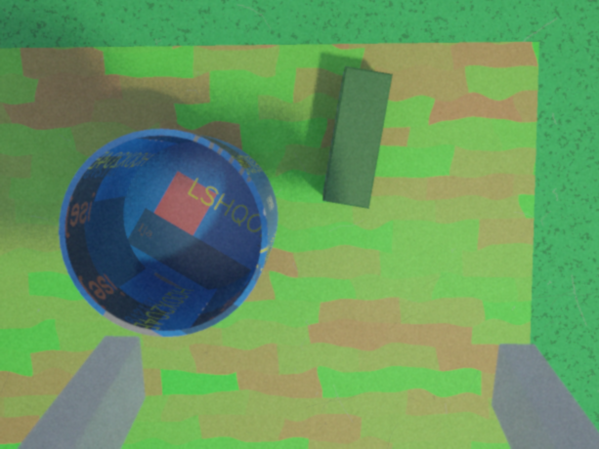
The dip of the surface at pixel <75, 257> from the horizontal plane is 90°.
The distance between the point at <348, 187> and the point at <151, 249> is 9.2 centimeters.
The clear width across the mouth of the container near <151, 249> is 6.6 centimeters.
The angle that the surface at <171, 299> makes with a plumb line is 1°.
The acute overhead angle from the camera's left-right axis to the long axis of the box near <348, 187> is 81°.
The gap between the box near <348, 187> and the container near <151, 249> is 1.9 centimeters.
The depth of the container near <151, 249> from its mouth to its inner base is 5.6 centimeters.
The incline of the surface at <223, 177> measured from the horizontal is 0°.
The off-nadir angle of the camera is 7°.
